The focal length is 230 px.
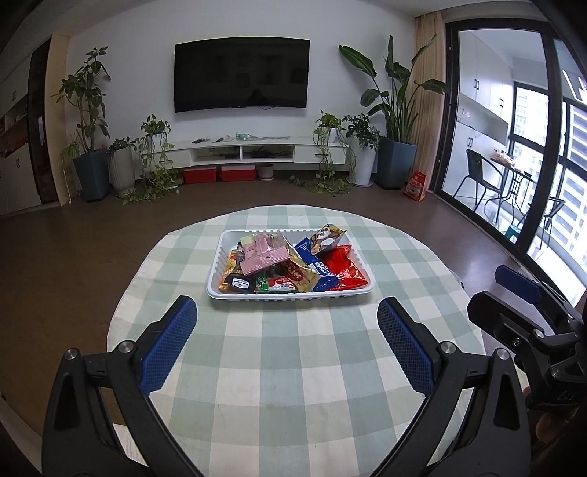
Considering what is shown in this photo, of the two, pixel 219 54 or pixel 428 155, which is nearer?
pixel 219 54

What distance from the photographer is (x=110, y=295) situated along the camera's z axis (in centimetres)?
99.5

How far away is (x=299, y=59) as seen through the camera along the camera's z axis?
1.769m

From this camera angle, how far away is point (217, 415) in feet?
0.693

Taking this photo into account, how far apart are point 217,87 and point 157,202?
1.307 metres

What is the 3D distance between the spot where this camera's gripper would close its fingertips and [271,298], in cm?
24.4

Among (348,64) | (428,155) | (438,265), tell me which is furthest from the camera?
(428,155)

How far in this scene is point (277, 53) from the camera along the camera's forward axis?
170.2 centimetres

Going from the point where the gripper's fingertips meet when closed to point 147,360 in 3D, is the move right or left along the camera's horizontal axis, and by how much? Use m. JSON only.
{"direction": "left", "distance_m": 0.050}

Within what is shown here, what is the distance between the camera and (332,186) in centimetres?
240.8

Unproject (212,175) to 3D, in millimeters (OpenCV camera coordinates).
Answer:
(-818, -660, 2357)

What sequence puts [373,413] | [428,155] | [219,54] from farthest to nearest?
[428,155], [219,54], [373,413]

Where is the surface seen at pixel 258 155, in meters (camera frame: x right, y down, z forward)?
(-0.315, -0.897, 2.425)

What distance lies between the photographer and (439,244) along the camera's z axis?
64.37 inches

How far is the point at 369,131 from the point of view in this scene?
2282 mm

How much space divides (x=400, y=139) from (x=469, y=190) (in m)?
1.291

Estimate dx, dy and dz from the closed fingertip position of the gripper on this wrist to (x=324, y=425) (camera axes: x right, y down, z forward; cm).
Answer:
(4.7, 20.5, 7.6)

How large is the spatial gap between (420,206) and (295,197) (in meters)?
1.478

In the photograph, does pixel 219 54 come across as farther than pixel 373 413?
Yes

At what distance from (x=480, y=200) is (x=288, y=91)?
9.294ft

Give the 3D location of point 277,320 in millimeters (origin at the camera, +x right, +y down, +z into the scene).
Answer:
(-16, 141, 360)

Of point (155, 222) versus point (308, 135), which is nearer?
point (155, 222)

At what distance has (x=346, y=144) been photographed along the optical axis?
2.409m

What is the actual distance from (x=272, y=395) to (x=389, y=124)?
2828mm

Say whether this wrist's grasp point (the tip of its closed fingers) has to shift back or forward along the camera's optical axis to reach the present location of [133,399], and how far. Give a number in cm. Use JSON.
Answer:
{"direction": "back", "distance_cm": 8.9}

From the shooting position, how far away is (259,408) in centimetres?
22.8

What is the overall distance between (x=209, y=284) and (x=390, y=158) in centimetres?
257.7
